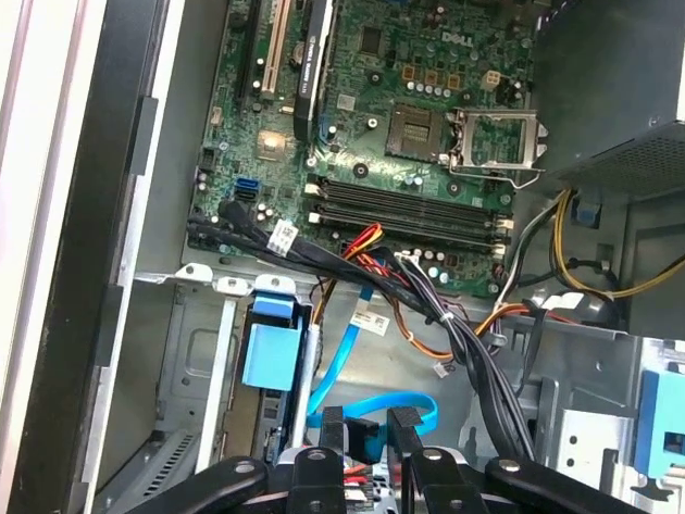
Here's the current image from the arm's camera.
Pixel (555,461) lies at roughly 7.6 inches from the camera.
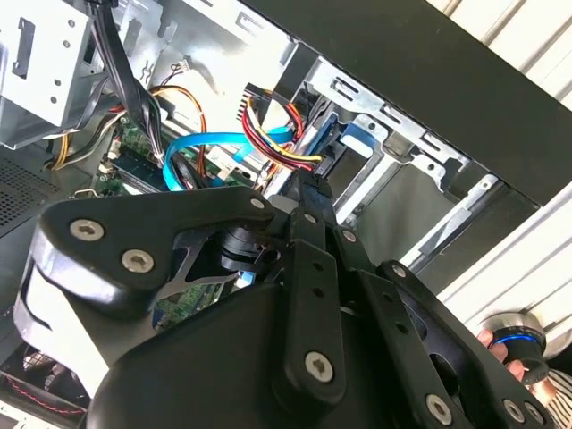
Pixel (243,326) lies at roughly 2.8 inches from the camera.
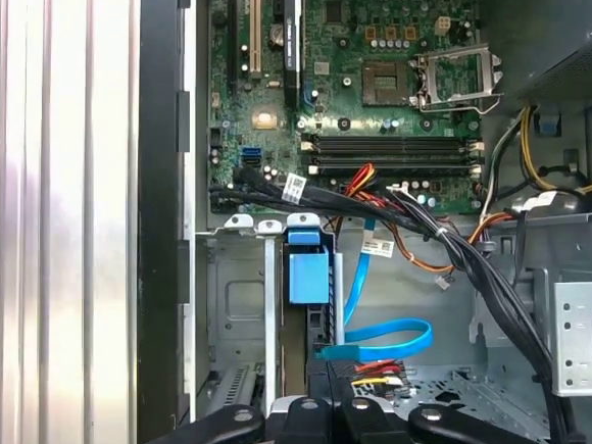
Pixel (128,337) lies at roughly 14.5 inches from the camera.
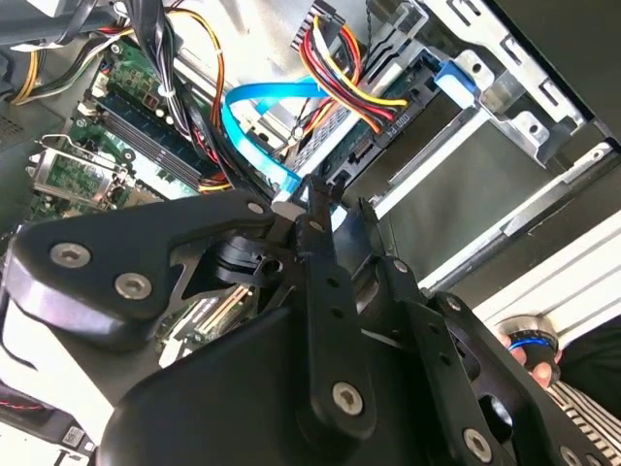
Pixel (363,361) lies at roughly 2.8 inches from the camera.
